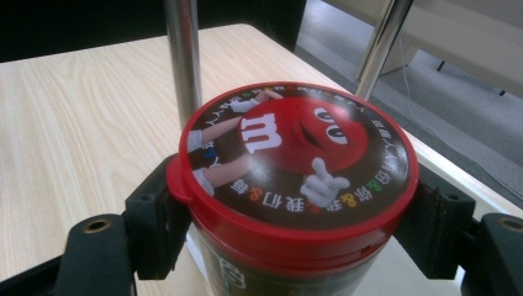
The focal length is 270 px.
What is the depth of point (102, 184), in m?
0.268
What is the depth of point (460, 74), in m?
1.938
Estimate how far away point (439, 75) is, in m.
1.895
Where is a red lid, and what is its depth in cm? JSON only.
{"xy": [296, 162], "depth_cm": 7.2}
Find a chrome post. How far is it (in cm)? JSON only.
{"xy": [184, 58], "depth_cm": 10.8}
